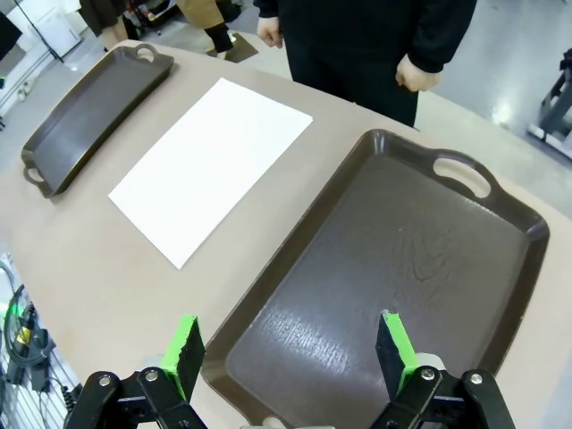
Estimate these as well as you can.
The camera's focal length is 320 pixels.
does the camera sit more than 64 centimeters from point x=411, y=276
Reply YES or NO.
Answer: NO
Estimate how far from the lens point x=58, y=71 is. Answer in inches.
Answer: It's about 107.9 inches away.
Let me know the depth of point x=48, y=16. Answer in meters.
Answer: 2.405 meters.
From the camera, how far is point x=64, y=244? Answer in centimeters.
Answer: 47.5 centimeters, roughly.
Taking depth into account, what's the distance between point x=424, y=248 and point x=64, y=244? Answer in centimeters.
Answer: roughly 57.0 centimeters
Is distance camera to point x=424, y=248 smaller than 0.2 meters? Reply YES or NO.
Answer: NO
